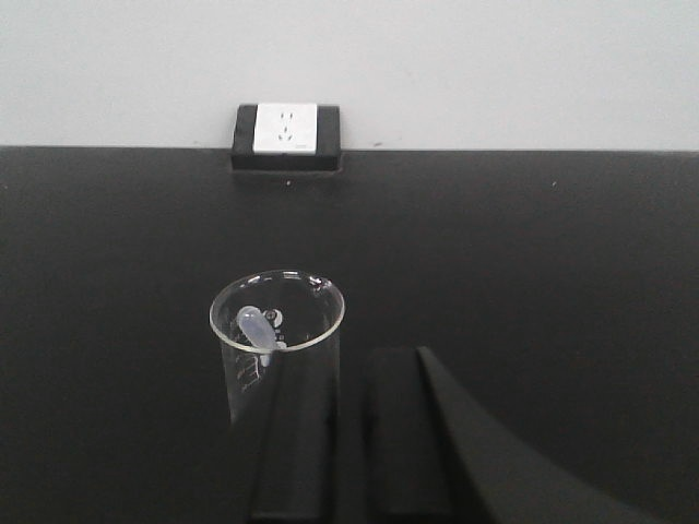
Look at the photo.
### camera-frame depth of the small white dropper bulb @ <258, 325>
The small white dropper bulb @ <258, 325> sits about 0.256 m away.

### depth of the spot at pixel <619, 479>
The spot at pixel <619, 479> sits about 0.318 m away.

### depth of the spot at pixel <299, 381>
The spot at pixel <299, 381> sits about 0.098 m away.

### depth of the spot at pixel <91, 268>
The spot at pixel <91, 268> sits about 0.524 m away.

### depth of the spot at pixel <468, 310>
The spot at pixel <468, 310> sits about 0.463 m away.

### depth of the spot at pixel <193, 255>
The spot at pixel <193, 255> sits about 0.544 m away.

